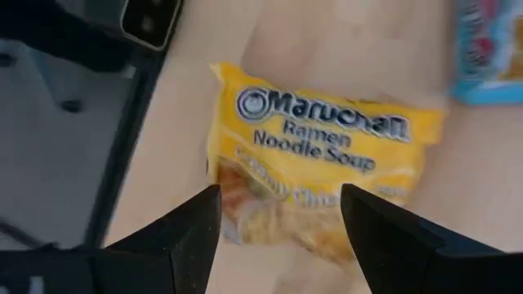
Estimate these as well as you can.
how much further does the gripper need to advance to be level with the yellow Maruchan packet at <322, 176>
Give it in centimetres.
4.0 centimetres or so.

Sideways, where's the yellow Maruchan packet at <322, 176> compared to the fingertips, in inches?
It comes to 1.0 inches right.

